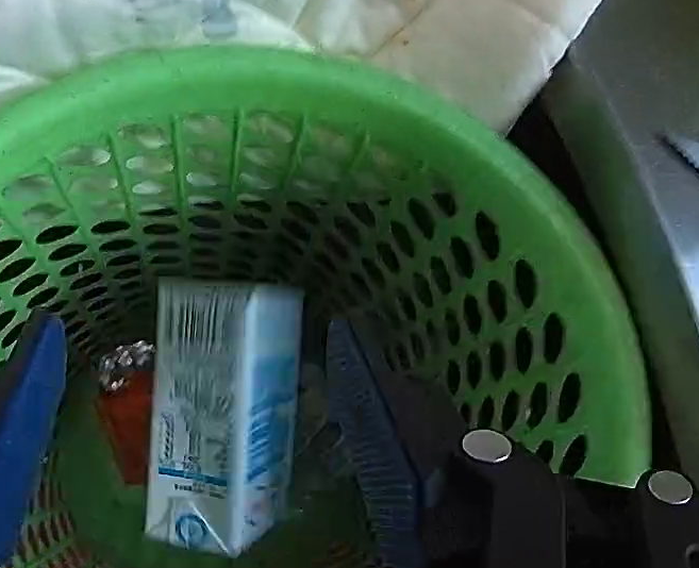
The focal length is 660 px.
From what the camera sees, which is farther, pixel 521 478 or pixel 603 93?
pixel 603 93

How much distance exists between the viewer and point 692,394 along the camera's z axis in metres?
0.201

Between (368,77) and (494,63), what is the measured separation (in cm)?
4.4

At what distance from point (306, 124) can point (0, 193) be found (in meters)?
0.111

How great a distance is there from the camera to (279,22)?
0.216 metres

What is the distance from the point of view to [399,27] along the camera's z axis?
225 millimetres

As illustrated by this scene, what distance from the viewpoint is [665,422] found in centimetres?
21.5

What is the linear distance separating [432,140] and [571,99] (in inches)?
2.09

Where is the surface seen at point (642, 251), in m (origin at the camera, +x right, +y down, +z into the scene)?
(0.101, -0.007, 0.210)

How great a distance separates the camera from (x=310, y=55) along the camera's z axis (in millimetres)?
215

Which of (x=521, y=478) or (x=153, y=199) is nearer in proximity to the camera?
(x=521, y=478)

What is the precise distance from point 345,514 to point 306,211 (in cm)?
19.2

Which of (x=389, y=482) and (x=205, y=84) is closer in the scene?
(x=389, y=482)

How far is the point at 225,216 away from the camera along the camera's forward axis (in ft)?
0.972

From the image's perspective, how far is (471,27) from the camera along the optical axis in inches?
8.30

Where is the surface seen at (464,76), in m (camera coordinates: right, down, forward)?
(0.042, -0.070, 0.220)

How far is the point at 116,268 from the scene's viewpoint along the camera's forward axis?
0.306 metres

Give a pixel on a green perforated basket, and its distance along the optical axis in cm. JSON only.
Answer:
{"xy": [215, 74], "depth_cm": 20.7}
